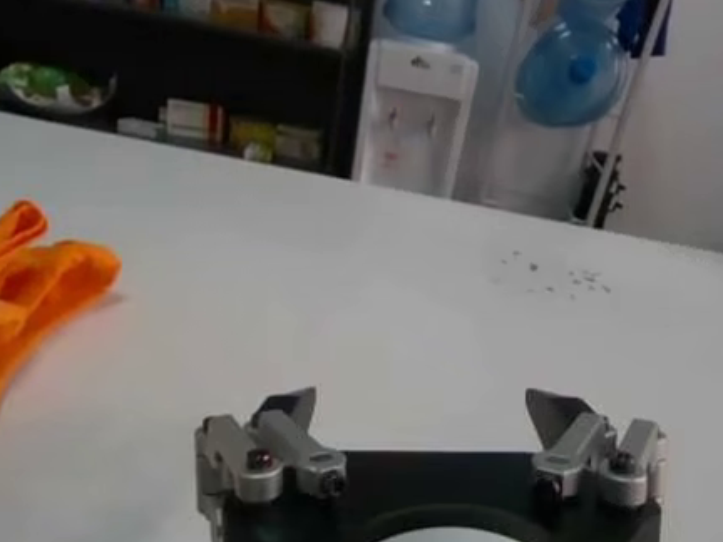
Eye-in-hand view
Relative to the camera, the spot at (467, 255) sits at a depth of 54cm.
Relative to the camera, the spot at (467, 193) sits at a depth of 196cm.
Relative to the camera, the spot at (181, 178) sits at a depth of 60cm.
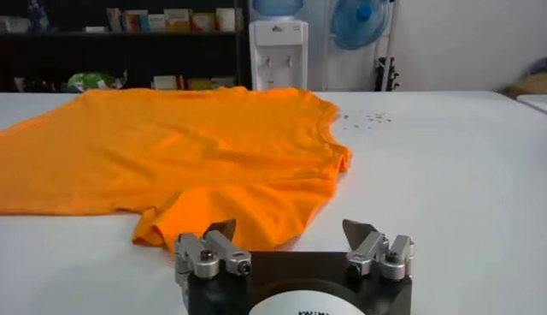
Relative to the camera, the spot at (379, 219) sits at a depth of 27cm.
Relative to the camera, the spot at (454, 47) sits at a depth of 171cm.
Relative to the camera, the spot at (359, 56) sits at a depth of 177cm.
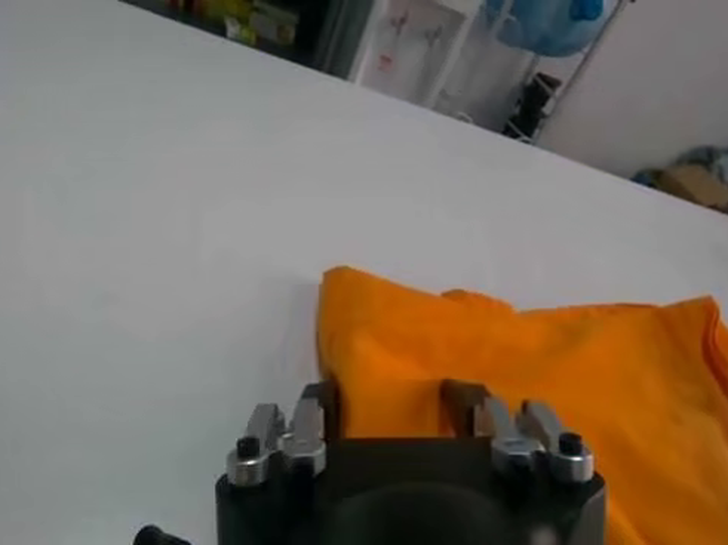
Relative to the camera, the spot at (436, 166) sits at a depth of 47cm.
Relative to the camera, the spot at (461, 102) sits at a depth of 193cm.
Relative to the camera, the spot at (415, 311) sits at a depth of 27cm.
